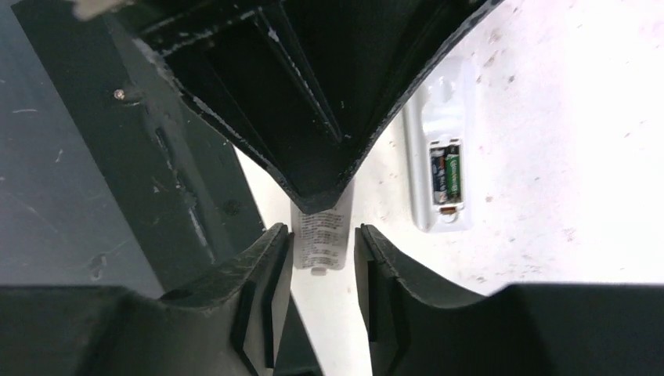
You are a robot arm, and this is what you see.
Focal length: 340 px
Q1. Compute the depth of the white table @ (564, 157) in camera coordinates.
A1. 10 inches

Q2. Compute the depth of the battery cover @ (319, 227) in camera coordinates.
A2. 5 inches

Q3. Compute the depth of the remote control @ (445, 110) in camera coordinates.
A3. 9 inches

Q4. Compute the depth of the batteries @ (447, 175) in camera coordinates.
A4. 10 inches

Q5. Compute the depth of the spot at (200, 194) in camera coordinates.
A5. 12 inches

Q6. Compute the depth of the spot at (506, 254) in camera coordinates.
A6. 12 inches

